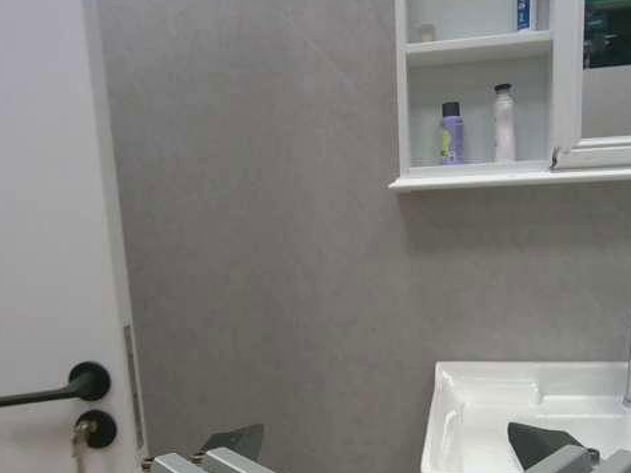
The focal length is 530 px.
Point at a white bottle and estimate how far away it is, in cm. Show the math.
Pixel: (504, 105)
Opposite edges: (503, 84), (505, 160)
Size in the image = √((505 − 503)² + (160 − 84)²) = 76 px
Real size ≈ 14.1 cm
Distance from the camera = focal length × real size / size in the image = 530 × 14.1 / 76 = 98.3 cm
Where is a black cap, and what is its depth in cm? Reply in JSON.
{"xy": [451, 107], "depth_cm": 100.1}
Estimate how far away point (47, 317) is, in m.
0.667
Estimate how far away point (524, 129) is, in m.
1.040
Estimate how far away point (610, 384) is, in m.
1.072
